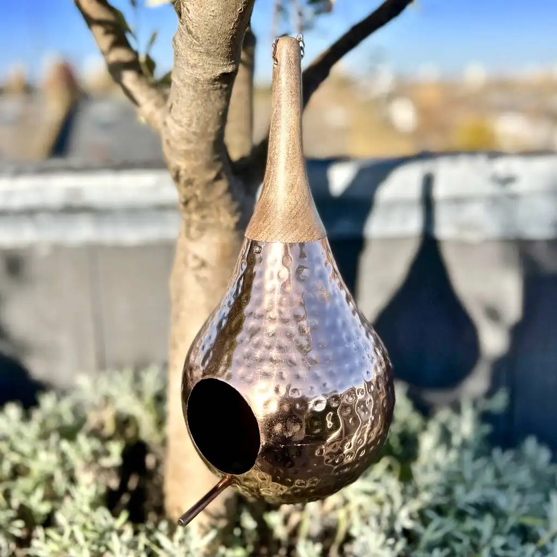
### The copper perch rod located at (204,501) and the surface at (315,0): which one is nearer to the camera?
The copper perch rod located at (204,501).

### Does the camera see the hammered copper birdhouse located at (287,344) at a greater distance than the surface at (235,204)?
No.

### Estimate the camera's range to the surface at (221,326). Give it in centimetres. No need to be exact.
Around 56 cm.

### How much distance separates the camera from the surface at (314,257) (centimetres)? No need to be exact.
Around 55 cm.

